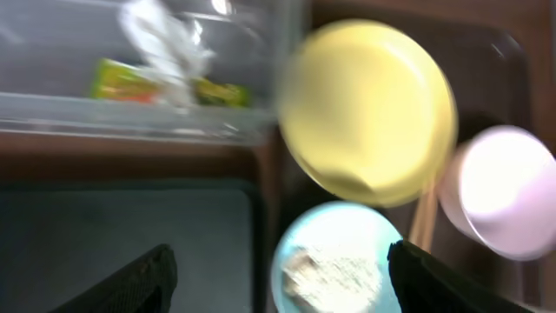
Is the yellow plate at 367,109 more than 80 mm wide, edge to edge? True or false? true
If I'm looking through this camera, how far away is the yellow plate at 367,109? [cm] The camera is 30.0 cm from the yellow plate at 367,109.
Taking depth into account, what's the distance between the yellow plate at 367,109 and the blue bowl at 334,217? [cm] Best guess: 12.1 cm.
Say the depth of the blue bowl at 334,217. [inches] It's roughly 10.1 in from the lens.
